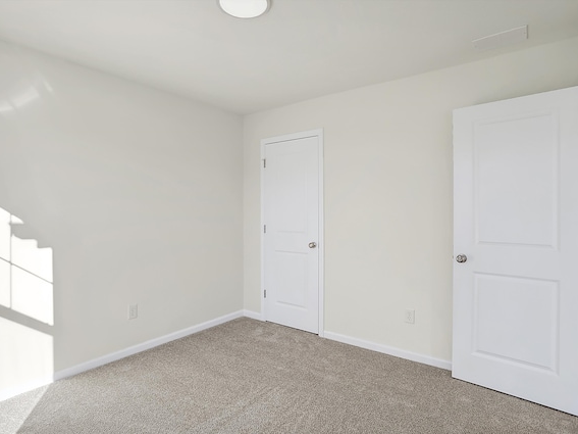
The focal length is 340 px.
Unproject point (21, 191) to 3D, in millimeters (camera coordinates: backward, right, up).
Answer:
(-2400, -1900, 181)

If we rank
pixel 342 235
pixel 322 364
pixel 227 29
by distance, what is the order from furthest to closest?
pixel 342 235
pixel 322 364
pixel 227 29

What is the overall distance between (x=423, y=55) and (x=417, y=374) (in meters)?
2.46

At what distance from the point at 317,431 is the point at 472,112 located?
2400mm

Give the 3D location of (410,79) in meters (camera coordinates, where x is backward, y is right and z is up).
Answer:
(-3.00, 1.06, 1.20)

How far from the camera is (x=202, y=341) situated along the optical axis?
11.1 ft

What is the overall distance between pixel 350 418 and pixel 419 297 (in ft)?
4.10

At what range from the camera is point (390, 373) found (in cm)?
274

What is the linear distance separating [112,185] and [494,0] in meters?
3.01

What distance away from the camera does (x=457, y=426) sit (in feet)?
6.75

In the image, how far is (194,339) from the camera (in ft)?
11.3

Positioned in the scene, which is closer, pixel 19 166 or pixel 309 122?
pixel 19 166

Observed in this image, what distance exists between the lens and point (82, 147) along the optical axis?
2.72 metres

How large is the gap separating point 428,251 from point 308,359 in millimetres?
1390

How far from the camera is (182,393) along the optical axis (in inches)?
94.6

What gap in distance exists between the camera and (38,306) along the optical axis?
8.13 ft

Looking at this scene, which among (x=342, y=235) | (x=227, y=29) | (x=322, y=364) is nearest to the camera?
(x=227, y=29)

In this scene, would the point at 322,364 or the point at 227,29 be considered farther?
the point at 322,364

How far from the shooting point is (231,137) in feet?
13.4

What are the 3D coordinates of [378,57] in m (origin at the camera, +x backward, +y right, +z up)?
(-2.64, 0.69, 1.22)

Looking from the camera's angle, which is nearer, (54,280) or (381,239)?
(54,280)

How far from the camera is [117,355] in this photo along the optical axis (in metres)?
2.95

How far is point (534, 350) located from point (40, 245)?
3557mm
